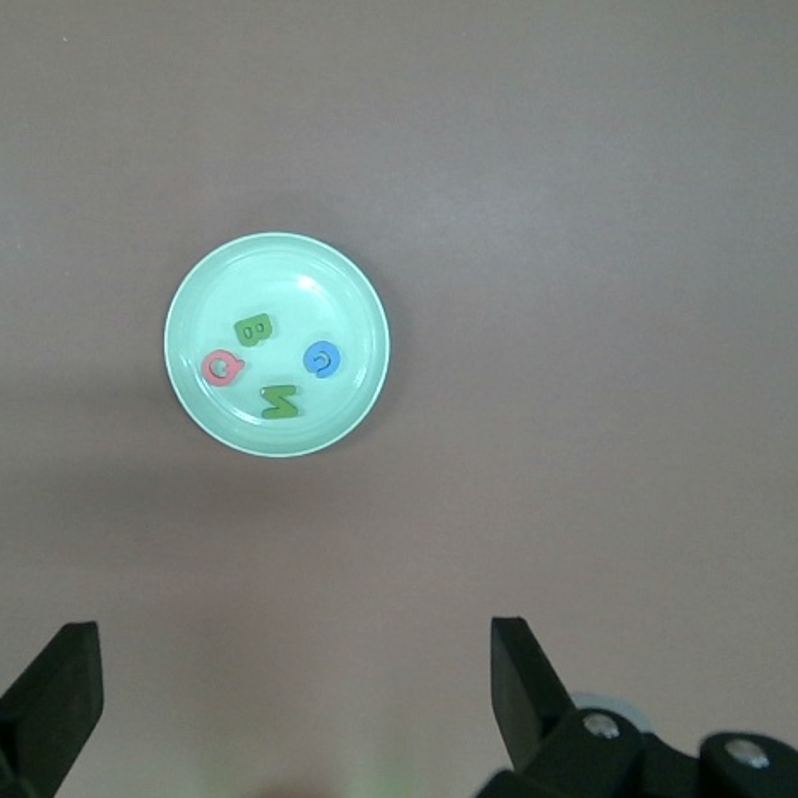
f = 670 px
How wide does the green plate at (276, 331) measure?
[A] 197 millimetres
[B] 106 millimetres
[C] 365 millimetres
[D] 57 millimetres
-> [A] 197 millimetres
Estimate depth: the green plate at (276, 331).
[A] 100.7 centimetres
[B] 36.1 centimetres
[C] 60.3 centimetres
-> [C] 60.3 centimetres
